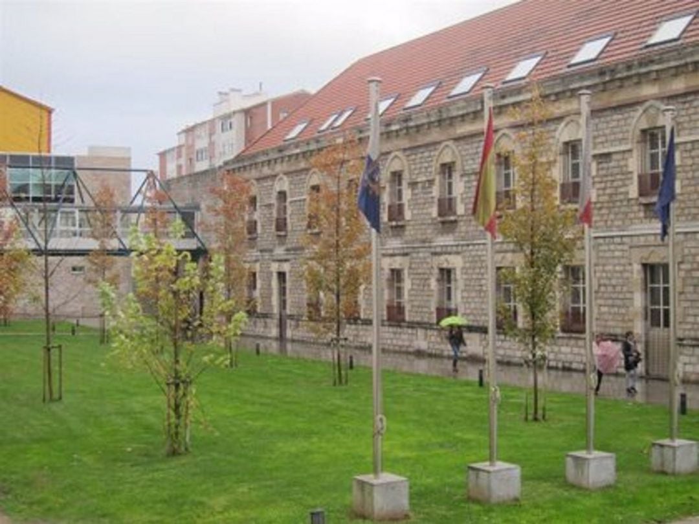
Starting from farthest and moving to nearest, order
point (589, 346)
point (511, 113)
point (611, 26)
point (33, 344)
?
point (33, 344), point (611, 26), point (511, 113), point (589, 346)

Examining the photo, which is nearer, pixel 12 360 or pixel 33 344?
pixel 12 360

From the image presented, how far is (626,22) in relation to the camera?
28.9 m

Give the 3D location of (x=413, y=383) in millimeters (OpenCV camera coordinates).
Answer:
(1656, 3113, 25438)

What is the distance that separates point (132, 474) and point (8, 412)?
7000 millimetres

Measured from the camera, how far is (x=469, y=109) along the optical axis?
3144 cm

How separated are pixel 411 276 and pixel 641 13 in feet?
38.9

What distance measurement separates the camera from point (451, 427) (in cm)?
1798

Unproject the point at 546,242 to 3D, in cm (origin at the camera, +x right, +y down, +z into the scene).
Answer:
(378, -37, 1897)

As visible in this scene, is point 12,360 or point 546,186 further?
point 12,360

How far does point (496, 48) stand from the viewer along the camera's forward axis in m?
34.8

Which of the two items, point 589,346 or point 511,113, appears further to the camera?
point 511,113

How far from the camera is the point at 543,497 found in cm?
1233

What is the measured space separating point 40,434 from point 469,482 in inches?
346

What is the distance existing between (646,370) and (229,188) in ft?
57.2

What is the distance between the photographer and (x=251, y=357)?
114 ft

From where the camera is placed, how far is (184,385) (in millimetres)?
15336

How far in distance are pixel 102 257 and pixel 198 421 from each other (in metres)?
26.4

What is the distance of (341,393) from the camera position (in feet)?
77.3

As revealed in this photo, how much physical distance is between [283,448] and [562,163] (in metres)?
15.2

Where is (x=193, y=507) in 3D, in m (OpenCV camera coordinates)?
(-1.91, 3.01, 12.16)

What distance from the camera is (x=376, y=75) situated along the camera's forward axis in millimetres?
43000

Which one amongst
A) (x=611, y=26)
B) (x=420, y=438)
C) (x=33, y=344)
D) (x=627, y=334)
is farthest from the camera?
(x=33, y=344)
